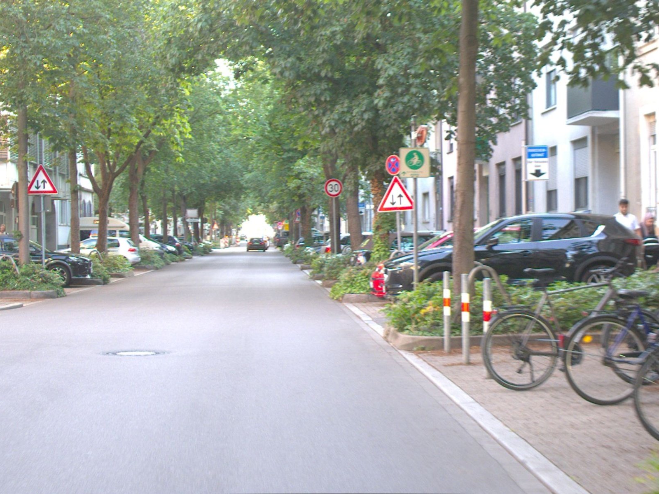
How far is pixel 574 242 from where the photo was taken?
23.7 m

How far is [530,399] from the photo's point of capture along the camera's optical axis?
40.1 ft

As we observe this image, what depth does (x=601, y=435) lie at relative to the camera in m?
10.1

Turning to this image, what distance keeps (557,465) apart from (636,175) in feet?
79.6

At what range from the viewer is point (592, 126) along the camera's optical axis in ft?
120

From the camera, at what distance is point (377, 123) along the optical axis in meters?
29.1

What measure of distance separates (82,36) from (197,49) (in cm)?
296

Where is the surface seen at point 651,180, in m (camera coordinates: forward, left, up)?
(31.30, -7.16, 1.47)

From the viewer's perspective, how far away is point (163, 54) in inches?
1307

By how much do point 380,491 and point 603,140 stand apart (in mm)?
28235

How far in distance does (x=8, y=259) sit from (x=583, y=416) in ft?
83.5

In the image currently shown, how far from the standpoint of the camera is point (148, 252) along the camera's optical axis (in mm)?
62326

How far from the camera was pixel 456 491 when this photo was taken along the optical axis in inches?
323

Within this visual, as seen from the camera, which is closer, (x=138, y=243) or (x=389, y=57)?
(x=389, y=57)

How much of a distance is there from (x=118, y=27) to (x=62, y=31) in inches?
156

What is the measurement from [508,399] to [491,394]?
345 mm

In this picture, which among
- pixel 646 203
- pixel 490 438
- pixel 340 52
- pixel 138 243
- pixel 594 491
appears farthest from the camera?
pixel 138 243

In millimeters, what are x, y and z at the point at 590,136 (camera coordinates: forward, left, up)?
(36744, -6797, 2877)

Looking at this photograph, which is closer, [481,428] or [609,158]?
[481,428]

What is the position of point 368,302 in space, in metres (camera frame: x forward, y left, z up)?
(28.44, -0.80, -1.12)

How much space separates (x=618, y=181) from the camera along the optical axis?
1385 inches

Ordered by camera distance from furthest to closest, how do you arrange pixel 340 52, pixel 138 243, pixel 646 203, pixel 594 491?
1. pixel 138 243
2. pixel 646 203
3. pixel 340 52
4. pixel 594 491

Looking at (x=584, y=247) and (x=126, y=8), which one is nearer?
(x=584, y=247)
